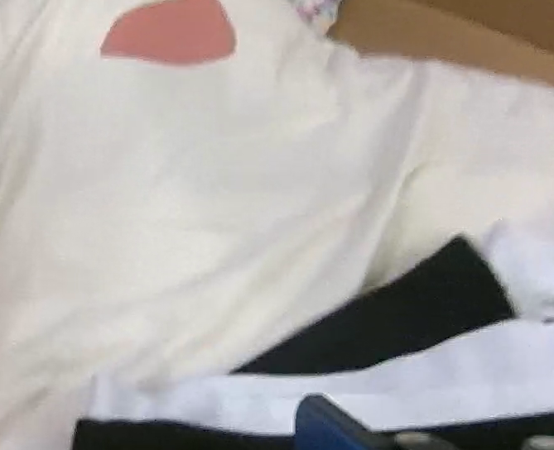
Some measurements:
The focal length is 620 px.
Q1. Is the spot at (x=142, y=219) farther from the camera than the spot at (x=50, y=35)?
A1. no

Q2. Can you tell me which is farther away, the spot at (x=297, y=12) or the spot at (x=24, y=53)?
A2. the spot at (x=297, y=12)

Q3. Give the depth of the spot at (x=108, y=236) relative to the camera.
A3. around 9.6 in

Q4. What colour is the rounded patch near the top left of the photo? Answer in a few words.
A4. Dusty pink

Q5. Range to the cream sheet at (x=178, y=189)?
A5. around 10.4 in

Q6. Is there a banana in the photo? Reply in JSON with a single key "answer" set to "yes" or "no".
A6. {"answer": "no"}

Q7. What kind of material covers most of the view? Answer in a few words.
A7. Loosely creased cloth

